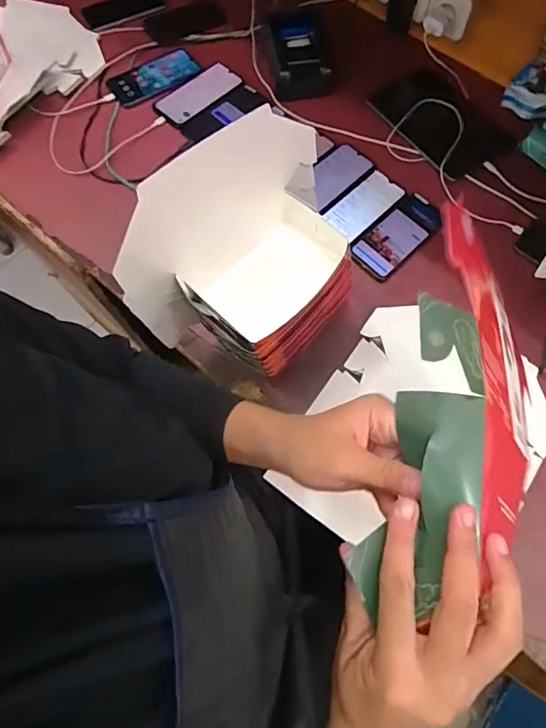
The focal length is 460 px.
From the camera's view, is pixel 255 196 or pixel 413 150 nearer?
pixel 255 196

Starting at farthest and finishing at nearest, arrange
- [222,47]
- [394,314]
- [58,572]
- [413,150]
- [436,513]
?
[222,47]
[413,150]
[394,314]
[436,513]
[58,572]

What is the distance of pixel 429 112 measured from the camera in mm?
877

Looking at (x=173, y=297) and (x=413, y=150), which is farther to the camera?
(x=413, y=150)

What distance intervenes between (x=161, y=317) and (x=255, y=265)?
0.235 meters

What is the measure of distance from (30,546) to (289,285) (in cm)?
61.2

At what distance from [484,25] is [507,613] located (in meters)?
1.027

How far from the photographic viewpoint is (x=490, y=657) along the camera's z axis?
0.242m

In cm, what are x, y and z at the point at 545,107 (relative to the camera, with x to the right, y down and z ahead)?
(51.0, -48.2, 75.2)

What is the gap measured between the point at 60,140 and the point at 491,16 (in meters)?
0.855

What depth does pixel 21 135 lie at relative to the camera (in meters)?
0.819

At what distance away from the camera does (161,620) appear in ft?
0.767

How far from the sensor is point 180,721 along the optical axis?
9.02 inches

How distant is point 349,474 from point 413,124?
0.844m

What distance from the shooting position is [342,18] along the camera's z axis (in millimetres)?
816

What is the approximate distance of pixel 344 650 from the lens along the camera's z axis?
27.8 centimetres

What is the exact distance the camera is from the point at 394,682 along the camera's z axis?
241 mm

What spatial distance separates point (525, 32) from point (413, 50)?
0.227 meters

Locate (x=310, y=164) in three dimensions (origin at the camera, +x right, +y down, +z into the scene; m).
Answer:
(0.049, -0.258, 0.555)

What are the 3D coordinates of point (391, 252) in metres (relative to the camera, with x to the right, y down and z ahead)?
(0.194, -0.186, 0.709)

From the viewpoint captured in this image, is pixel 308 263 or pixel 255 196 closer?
pixel 255 196

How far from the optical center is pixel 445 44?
32.75 inches

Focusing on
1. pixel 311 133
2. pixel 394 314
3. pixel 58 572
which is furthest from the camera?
pixel 394 314
